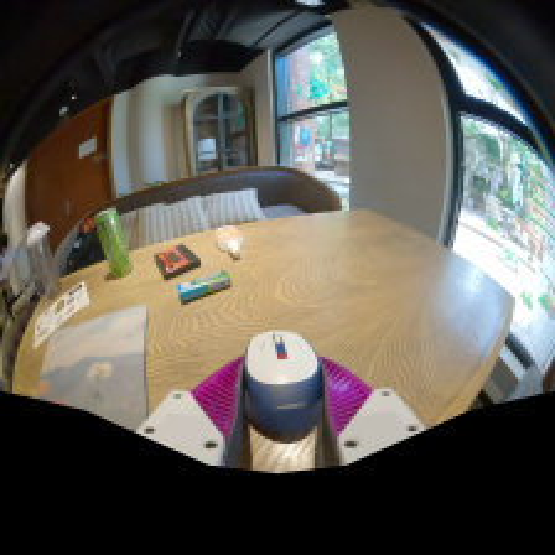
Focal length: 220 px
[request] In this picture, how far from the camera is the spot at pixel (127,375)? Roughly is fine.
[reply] 19 cm
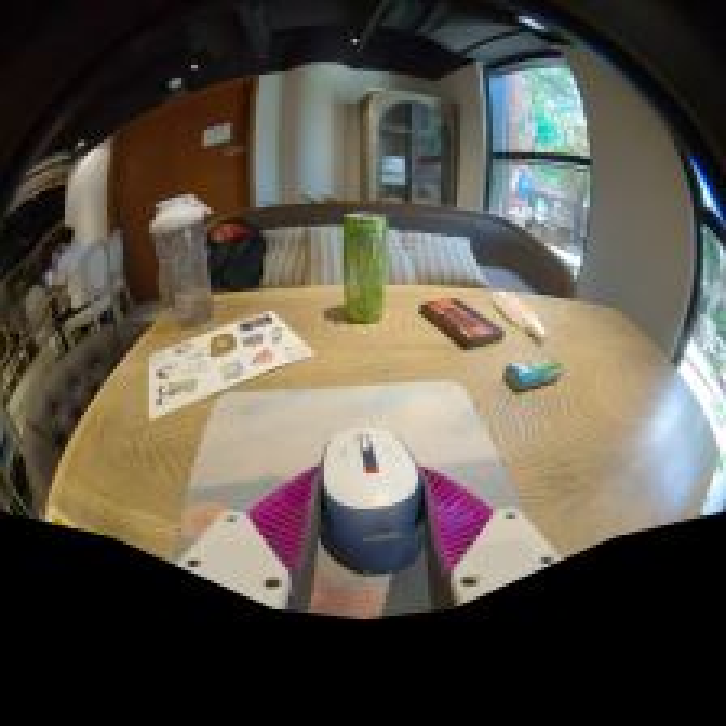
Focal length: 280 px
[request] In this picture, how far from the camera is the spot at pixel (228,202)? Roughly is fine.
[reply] 228 cm
